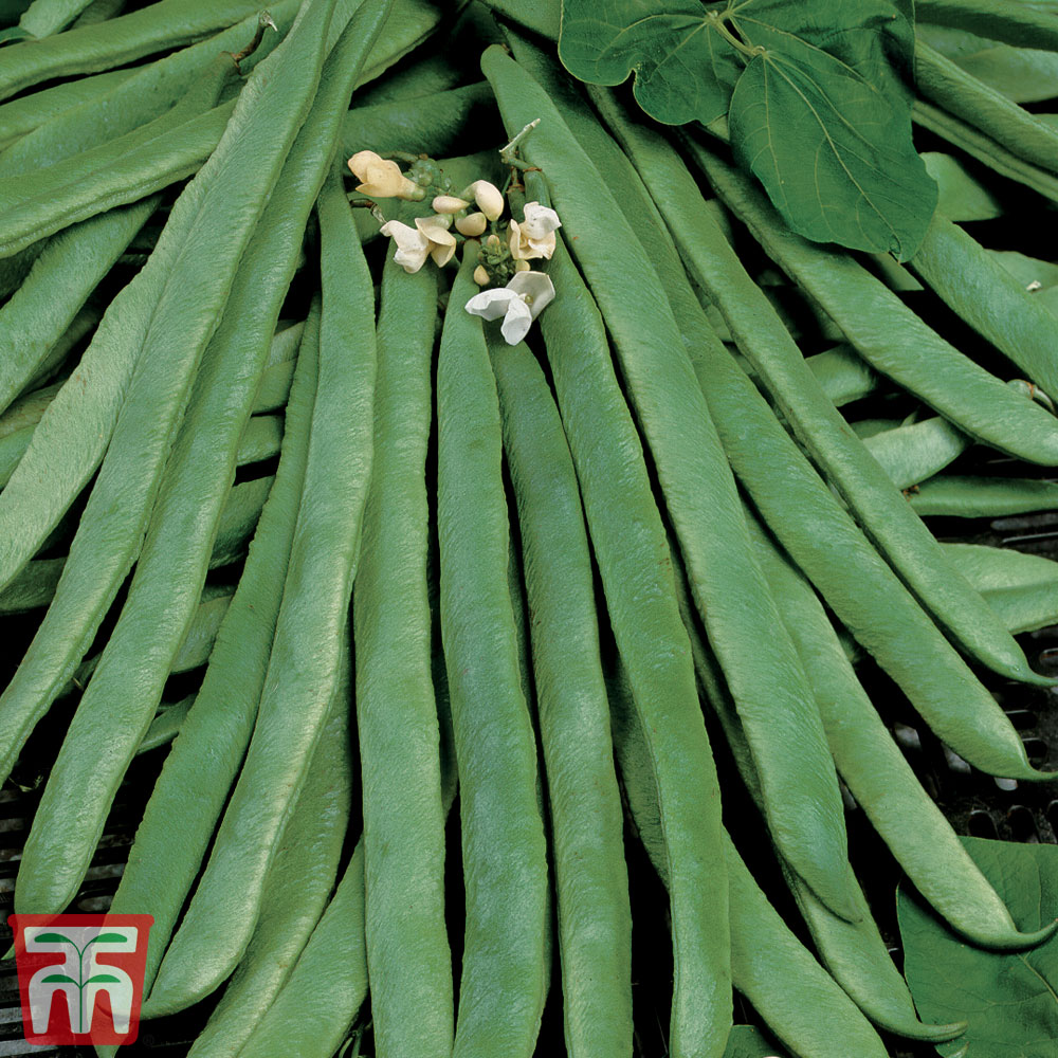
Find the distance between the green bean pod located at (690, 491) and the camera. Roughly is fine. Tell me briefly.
Depth: 376 millimeters.
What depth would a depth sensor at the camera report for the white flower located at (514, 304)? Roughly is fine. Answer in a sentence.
It's about 395 millimeters away.
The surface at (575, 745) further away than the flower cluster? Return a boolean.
False
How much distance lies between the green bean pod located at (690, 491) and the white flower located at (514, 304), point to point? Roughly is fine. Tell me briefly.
~73 millimeters
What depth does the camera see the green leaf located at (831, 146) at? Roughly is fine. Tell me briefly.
Roughly 430 millimeters.
